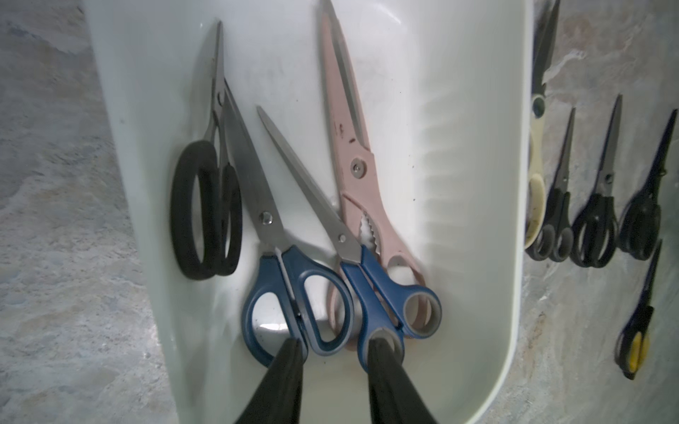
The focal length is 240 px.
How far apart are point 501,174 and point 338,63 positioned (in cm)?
10.8

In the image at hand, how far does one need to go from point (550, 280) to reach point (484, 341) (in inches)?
7.06

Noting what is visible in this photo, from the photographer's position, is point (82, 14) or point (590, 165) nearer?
point (82, 14)

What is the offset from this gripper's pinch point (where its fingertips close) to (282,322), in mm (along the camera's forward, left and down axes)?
(58, 34, 15)

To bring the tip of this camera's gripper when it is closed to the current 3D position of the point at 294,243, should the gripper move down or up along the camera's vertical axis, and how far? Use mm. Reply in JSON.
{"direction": "up", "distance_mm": 33}

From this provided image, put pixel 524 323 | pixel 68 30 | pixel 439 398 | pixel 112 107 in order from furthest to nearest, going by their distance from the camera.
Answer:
pixel 524 323
pixel 439 398
pixel 68 30
pixel 112 107

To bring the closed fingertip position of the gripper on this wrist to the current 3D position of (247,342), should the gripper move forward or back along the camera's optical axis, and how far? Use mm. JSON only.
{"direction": "forward", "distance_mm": 43}

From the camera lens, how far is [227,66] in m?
0.123

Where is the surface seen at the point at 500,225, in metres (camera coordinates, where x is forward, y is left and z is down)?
(0.130, -0.091, 0.006)

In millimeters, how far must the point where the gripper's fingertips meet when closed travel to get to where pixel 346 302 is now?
55

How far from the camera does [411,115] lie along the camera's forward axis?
6.35 inches

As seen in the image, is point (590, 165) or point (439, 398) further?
point (590, 165)

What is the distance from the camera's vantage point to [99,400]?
0.416ft

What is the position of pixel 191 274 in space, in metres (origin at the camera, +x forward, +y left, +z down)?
(0.084, 0.051, 0.020)

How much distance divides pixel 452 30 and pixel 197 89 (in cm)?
14.2

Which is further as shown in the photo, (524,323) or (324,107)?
(524,323)

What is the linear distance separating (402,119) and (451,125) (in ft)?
0.102

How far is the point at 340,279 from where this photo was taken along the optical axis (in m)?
0.147

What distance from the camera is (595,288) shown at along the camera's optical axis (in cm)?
28.2

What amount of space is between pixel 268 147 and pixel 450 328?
160mm

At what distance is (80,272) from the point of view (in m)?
0.116

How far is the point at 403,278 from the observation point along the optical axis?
17.3 centimetres

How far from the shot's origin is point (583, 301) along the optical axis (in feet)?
0.908

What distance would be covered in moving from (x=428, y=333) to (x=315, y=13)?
19.9 cm

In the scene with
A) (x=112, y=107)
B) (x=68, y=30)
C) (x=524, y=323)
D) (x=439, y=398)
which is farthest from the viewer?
(x=524, y=323)

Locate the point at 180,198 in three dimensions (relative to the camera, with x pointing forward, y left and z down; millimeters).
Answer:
(80, 52, -5)

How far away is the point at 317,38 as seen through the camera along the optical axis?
0.136m
